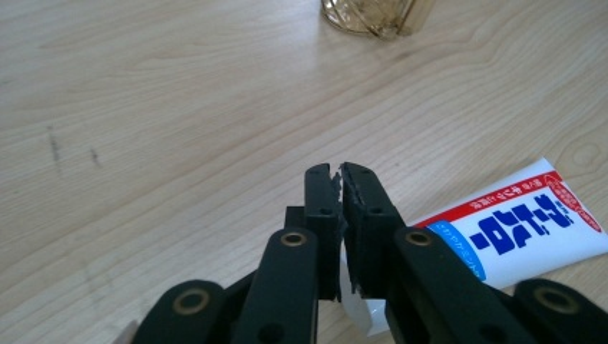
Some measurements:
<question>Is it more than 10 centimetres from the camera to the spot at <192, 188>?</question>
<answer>Yes.</answer>
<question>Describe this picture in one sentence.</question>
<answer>A black two-fingered gripper is over a light wood-grain surface, with a white tube with red and blue printing beside it and part of a gold-coloured object at the top edge.</answer>
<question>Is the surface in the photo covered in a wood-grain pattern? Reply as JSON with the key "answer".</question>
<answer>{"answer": "yes"}</answer>
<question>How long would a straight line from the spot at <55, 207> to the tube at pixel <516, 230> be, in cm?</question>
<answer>~25.3 centimetres.</answer>
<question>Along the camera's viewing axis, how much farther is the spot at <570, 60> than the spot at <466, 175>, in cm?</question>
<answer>~5.1 centimetres.</answer>
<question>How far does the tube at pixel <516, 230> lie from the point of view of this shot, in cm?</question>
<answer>~15.6 centimetres.</answer>
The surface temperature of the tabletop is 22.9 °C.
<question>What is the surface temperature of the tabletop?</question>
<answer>The surface temperature of the tabletop is 22.9 °C.</answer>
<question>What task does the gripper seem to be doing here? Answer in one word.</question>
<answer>Grasping</answer>
